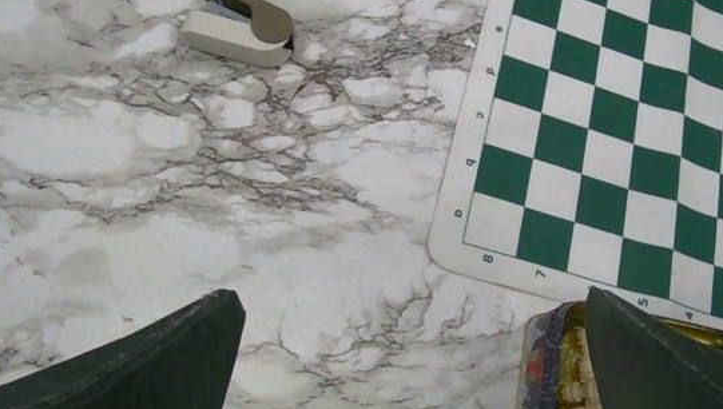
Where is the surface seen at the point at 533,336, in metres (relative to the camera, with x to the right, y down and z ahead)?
(0.104, 0.080, 0.337)

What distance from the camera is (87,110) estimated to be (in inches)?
14.78

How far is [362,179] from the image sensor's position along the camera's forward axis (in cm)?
37.7

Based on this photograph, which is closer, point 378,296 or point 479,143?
point 378,296

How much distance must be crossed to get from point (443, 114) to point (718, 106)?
225mm

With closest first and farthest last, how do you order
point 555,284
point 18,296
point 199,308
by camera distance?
point 199,308 < point 18,296 < point 555,284

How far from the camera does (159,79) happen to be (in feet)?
1.267

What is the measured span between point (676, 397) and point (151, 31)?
38.7 centimetres

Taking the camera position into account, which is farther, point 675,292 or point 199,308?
point 675,292

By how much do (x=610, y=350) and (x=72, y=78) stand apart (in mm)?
363

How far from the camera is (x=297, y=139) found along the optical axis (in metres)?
0.382

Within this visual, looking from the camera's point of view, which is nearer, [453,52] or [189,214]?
[189,214]

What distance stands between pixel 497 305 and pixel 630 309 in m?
0.247

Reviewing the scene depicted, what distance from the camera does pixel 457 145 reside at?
0.391 m

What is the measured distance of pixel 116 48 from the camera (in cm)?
39.0

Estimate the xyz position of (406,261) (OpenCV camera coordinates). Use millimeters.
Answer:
(29, 36, 363)

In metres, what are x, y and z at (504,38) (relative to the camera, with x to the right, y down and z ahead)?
(0.106, -0.123, 0.422)

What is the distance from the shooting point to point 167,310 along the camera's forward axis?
34.2cm

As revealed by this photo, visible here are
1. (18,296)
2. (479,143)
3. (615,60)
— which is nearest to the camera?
(18,296)

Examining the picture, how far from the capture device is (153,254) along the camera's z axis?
0.351 m

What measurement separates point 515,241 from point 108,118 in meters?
0.264

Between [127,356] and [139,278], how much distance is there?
0.259 m

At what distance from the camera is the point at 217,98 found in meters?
0.386
